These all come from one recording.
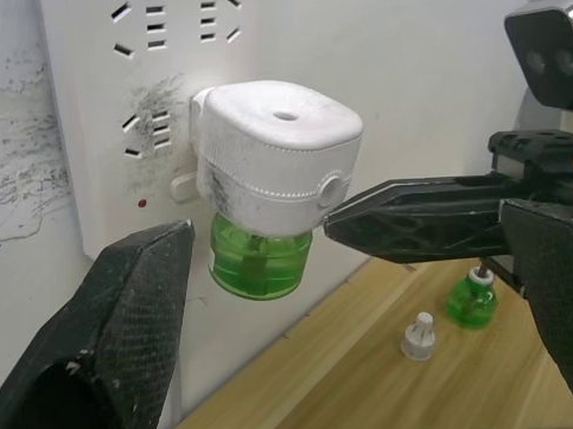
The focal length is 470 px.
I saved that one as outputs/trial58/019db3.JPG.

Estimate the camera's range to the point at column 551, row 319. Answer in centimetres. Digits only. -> 8.3
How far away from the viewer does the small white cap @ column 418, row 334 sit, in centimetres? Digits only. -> 40.9
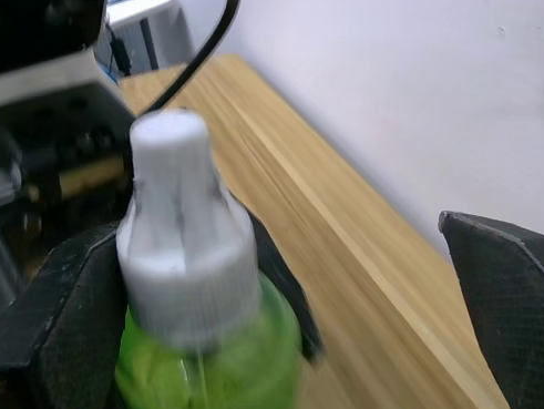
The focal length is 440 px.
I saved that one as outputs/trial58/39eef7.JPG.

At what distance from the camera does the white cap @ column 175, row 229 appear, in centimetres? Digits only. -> 8.3
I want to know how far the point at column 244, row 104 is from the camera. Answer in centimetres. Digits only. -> 55.8
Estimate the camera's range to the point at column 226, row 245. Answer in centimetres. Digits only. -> 8.6
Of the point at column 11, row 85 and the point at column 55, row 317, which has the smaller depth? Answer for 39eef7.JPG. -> point at column 55, row 317
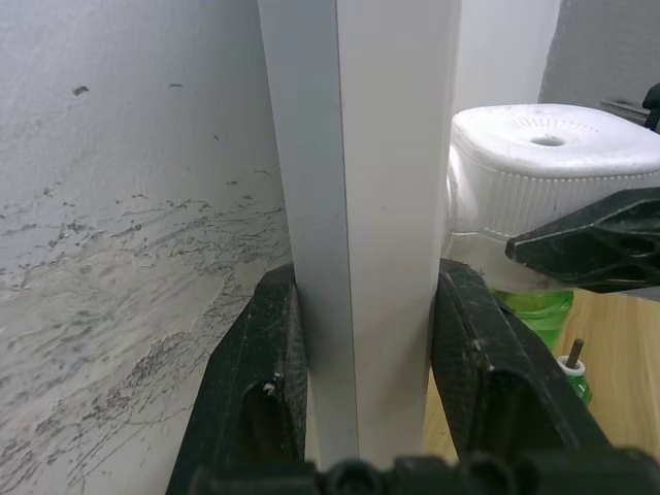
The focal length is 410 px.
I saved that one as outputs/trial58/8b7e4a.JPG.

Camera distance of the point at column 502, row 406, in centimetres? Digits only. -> 6.3
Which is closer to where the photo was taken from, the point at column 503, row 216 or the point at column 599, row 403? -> point at column 503, row 216
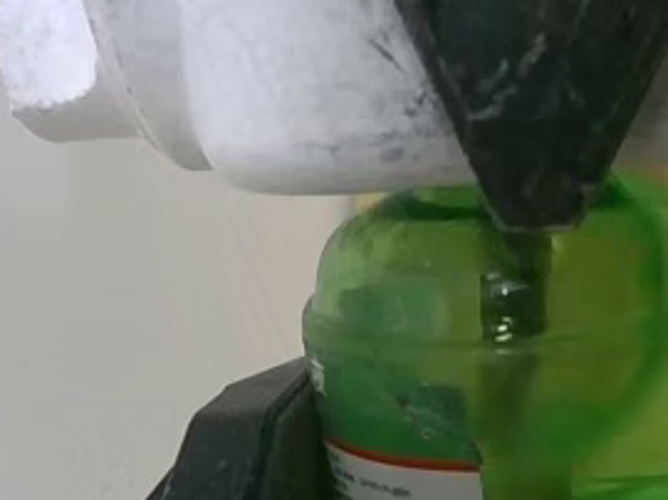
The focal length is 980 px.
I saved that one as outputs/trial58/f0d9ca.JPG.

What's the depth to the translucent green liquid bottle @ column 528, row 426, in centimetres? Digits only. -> 7.9
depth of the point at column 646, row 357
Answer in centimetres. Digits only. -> 7.8
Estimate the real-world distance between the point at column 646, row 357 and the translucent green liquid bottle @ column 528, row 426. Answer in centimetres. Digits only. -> 1.1
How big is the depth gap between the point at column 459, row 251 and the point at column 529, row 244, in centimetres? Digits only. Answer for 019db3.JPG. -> 6.6
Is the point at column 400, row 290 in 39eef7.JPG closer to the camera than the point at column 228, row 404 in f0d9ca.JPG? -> no
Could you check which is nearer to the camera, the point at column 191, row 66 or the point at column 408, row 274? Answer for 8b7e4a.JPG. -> point at column 408, row 274
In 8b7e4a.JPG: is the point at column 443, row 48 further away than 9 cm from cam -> no
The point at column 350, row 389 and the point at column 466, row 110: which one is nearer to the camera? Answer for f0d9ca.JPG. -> point at column 466, row 110
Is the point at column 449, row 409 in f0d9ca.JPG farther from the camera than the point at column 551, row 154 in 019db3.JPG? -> no
